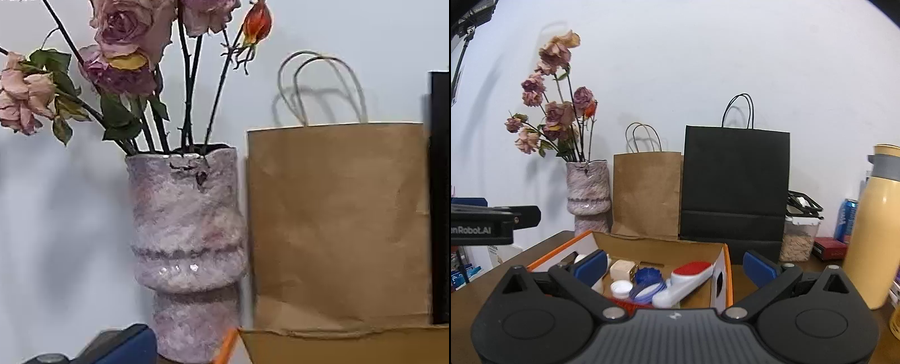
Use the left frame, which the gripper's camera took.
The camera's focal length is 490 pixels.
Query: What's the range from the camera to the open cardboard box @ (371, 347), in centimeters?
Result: The depth is 44 cm.
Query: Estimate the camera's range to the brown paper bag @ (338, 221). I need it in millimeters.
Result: Roughly 530 mm from the viewpoint.
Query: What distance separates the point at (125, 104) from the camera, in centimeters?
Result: 52 cm, roughly.
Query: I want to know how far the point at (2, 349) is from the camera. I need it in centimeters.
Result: It's roughly 73 cm from the lens.
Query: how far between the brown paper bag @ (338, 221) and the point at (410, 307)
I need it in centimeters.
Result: About 13 cm apart.
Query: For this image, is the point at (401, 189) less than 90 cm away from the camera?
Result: Yes.
